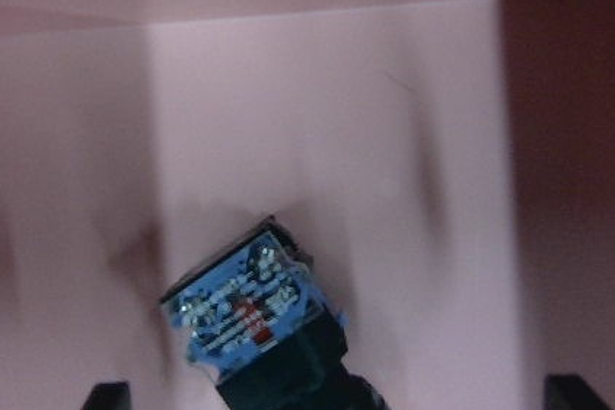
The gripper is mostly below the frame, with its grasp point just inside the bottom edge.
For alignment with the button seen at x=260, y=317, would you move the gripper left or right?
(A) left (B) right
(A) left
